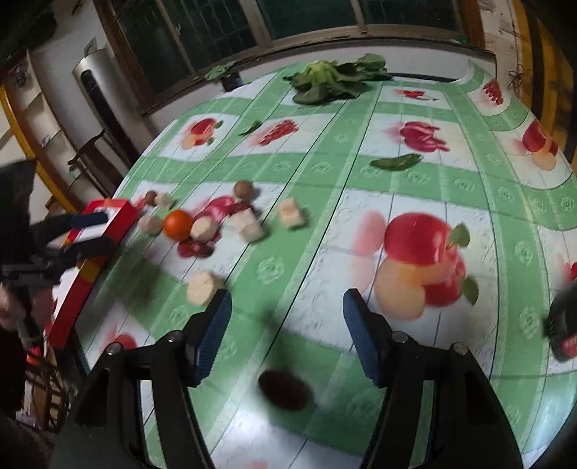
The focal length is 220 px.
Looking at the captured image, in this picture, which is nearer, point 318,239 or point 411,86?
point 318,239

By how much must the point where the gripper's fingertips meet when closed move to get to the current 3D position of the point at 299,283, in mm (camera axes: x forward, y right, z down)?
(20, 8, -5)

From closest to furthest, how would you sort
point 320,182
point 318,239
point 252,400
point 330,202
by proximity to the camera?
point 252,400 < point 318,239 < point 330,202 < point 320,182

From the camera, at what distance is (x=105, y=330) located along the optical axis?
0.561 feet

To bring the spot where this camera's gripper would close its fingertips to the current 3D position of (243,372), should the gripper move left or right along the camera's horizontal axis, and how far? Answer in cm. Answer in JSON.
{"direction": "left", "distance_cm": 2.8}

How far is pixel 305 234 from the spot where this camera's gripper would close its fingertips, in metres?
0.063

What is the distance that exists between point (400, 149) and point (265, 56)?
4.192 feet

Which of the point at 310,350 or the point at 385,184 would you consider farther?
the point at 385,184

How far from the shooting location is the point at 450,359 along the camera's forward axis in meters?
0.056

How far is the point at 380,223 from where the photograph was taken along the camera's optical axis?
159mm

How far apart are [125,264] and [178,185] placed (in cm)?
14.8

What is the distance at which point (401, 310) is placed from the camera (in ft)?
0.380

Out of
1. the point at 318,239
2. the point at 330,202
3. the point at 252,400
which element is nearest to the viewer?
the point at 252,400

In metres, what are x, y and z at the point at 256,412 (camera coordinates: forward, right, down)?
(0.100, -0.017, 0.102)

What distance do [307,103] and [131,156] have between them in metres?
1.814

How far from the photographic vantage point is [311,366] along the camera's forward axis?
0.367 feet

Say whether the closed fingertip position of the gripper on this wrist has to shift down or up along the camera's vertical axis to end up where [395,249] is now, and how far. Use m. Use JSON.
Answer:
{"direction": "up", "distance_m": 0.028}

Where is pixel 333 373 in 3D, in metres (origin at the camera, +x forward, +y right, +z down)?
(0.106, 0.027, 0.076)

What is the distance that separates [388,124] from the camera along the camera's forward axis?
25.2cm

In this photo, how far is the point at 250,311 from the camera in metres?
0.146

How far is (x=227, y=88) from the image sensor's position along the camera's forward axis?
1.584 ft

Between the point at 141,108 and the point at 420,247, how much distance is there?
2.303m

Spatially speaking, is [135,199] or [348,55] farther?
[348,55]

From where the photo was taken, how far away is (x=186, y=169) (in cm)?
34.8

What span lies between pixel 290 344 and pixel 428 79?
25.31 inches

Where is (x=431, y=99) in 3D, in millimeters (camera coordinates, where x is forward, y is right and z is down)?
(286, 272, -260)

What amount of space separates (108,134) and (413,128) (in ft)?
6.717
